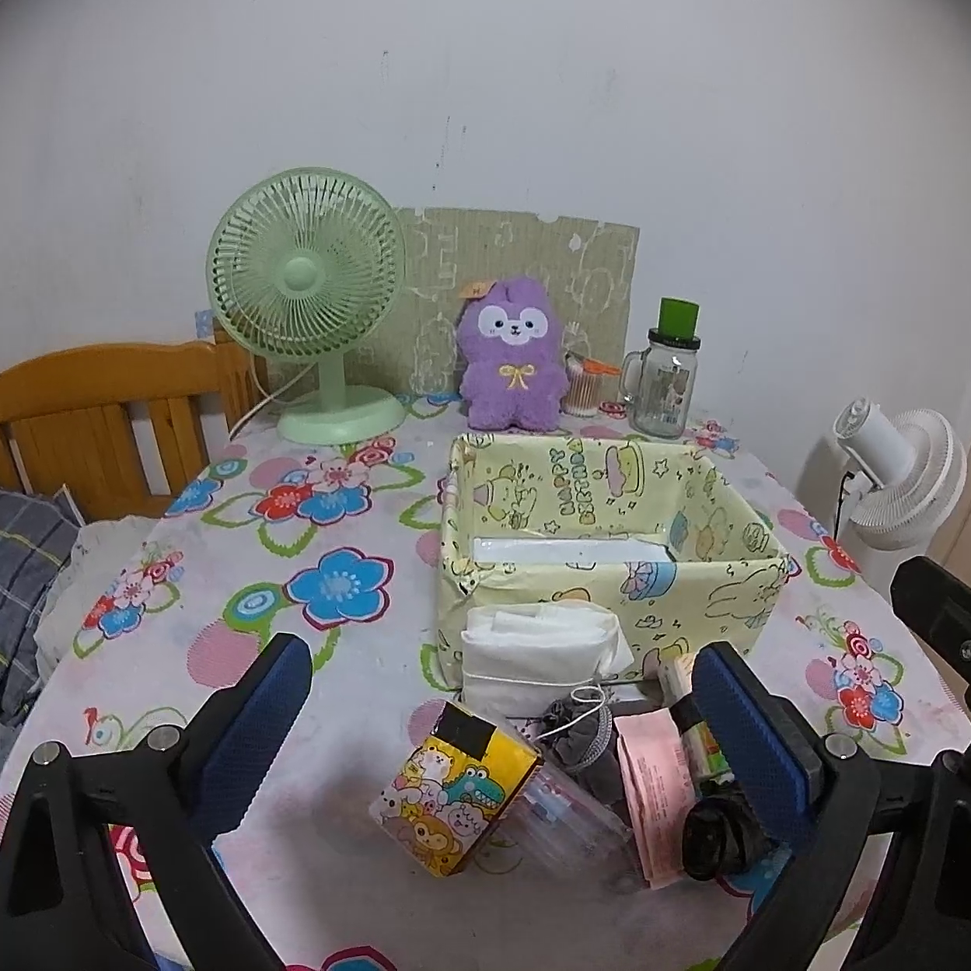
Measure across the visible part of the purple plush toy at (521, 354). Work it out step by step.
Physical size: about 12.0 cm
Edge pixels: (466, 358), (559, 352)
Size in the image = sqrt((559 - 466)^2 + (358 - 352)^2) = 93 px
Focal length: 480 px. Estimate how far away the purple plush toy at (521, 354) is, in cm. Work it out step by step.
Depth = focal length * physical size / size in the image = 480 * 12.0 / 93 = 61.9 cm
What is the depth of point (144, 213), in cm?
49.6
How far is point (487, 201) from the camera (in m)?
0.573
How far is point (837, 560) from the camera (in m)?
0.397
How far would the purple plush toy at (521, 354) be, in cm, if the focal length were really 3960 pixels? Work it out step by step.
Depth = focal length * physical size / size in the image = 3960 * 12.0 / 93 = 511.0 cm
